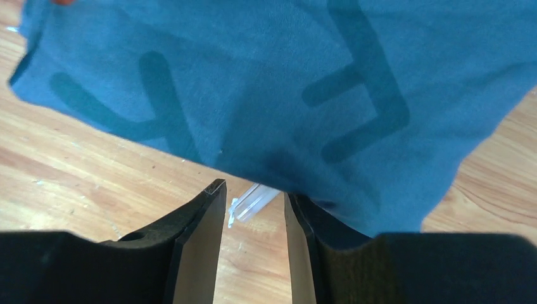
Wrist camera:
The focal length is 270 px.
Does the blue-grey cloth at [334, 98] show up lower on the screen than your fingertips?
no
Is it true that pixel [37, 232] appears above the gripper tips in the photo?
no
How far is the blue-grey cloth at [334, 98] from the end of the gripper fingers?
approx. 7 centimetres
